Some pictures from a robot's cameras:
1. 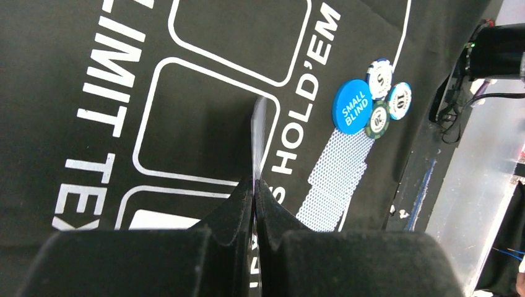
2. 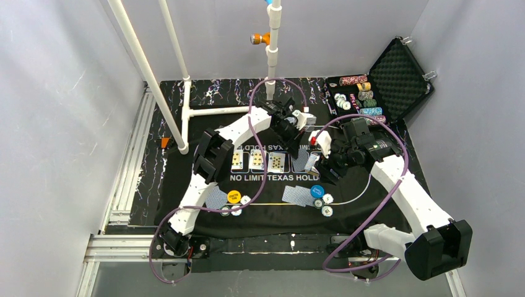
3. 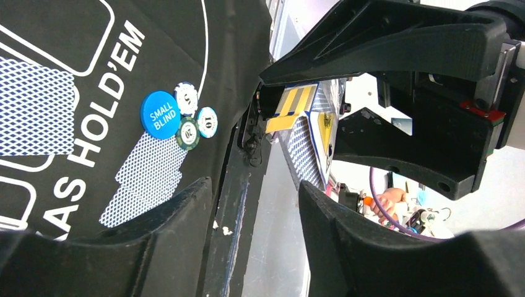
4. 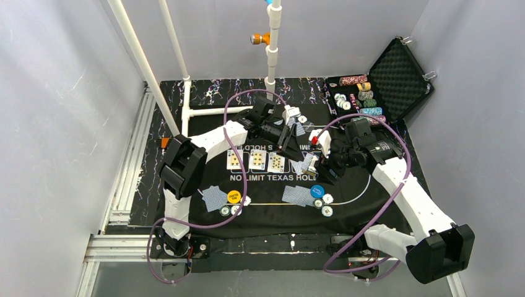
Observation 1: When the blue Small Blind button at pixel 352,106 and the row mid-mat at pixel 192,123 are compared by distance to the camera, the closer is the row mid-mat.
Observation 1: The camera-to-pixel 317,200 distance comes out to 25.4 centimetres.
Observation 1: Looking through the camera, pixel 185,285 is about 3.0 centimetres away.
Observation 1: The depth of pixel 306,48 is 20.4 centimetres.
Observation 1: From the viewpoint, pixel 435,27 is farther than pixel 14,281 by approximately 15.7 centimetres.
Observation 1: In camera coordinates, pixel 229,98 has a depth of 17.9 centimetres.
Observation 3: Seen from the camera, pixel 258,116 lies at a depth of 46.5 centimetres.
